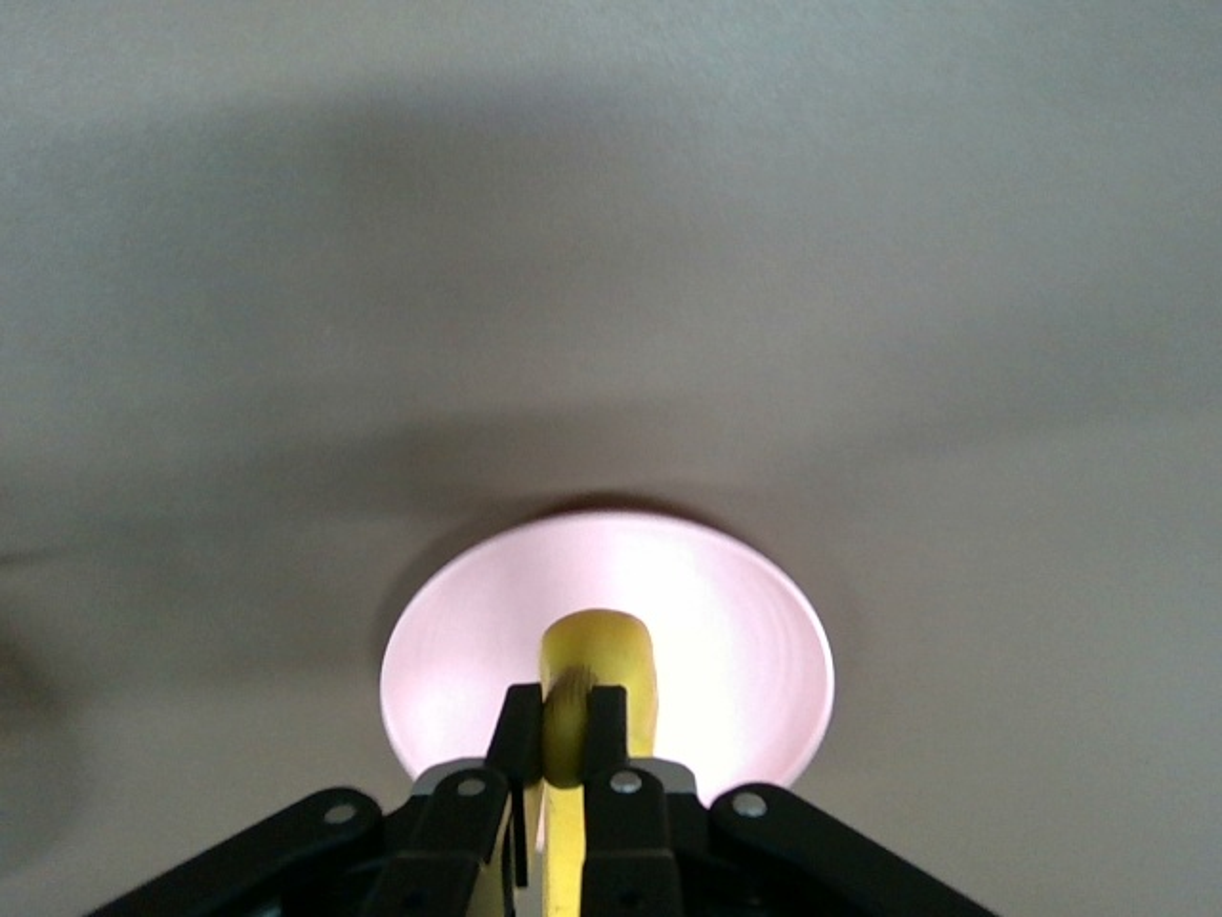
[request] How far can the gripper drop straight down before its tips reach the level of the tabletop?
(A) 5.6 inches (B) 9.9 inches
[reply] A
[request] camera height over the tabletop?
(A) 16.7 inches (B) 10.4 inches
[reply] B
